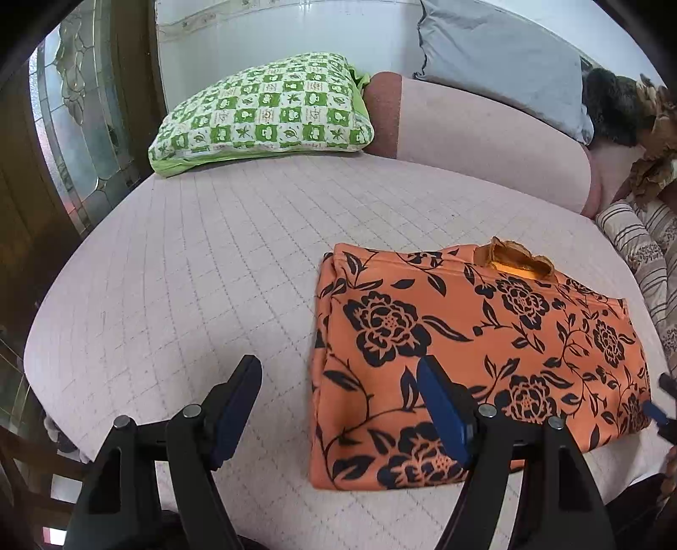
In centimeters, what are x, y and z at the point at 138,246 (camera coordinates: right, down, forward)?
(-32.1, -6.8, 32.3)

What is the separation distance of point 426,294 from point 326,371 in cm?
12.9

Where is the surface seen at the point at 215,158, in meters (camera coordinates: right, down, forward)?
(-0.269, -0.284, 0.469)

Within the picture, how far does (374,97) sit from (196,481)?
2.444ft

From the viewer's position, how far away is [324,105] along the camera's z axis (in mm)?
442

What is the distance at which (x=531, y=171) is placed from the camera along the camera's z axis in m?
0.530

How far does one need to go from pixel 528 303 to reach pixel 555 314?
49mm

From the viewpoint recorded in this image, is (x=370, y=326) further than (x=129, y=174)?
No

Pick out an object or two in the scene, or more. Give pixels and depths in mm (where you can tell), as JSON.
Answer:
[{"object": "pale quilted sofa seat", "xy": [212, 271], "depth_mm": 294}, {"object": "grey cushion", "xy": [504, 59]}, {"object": "pink backrest", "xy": [487, 140], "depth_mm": 522}]

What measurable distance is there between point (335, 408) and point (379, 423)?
0.115ft

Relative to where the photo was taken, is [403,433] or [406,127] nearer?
[403,433]

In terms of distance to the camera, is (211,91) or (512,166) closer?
(211,91)

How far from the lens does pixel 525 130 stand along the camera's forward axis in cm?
48.4

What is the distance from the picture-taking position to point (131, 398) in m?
0.181

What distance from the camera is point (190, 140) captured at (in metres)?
0.416

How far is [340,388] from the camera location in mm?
180

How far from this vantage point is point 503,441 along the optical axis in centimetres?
5.6

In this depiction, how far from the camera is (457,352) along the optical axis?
21.1cm
